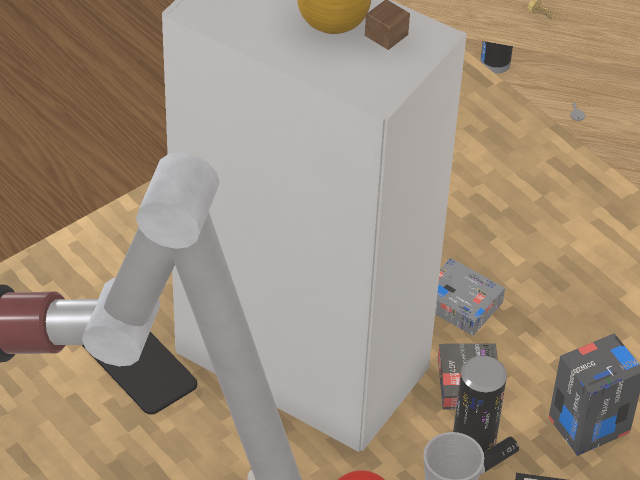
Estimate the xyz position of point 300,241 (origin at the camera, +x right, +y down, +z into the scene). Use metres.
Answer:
(-0.021, 0.002, 2.173)

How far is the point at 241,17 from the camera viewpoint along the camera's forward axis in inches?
81.10

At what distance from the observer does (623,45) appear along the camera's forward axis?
3418 mm

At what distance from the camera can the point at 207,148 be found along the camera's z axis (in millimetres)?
2161

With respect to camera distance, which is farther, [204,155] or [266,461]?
[204,155]

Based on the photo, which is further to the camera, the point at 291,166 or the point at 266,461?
the point at 291,166

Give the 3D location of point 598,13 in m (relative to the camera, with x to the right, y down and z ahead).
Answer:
(0.487, -0.396, 3.472)

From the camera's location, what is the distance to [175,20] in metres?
2.054

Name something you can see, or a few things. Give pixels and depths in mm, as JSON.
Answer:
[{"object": "cube", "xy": [387, 24], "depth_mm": 2011}, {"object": "can", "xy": [480, 400], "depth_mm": 2293}]

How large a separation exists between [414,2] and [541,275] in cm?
102.1

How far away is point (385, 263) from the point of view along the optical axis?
7.052 ft

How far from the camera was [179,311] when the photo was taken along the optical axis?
7.893ft

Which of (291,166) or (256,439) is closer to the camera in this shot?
(256,439)

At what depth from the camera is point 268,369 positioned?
2.375 meters

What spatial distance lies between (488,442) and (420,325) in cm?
16.1

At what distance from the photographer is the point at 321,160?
2061mm

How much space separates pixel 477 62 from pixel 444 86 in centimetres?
78.9

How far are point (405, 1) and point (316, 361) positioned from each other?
51.52 inches
